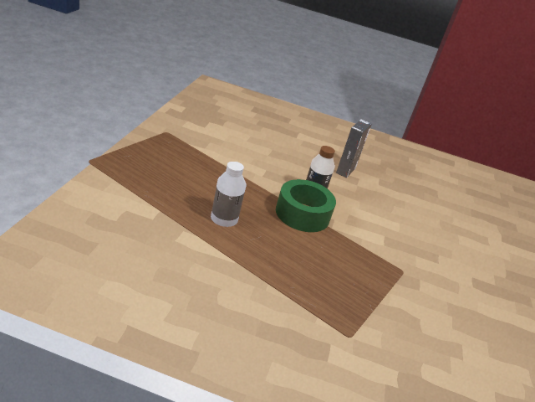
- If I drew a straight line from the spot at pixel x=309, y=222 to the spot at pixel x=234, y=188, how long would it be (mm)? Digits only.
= 170
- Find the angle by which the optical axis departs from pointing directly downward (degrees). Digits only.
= 56
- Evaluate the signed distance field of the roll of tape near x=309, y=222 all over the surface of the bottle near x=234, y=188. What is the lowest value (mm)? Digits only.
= 84
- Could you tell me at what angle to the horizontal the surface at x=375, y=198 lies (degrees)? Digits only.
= 0
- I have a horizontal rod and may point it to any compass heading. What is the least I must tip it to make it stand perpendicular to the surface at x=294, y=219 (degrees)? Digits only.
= 0
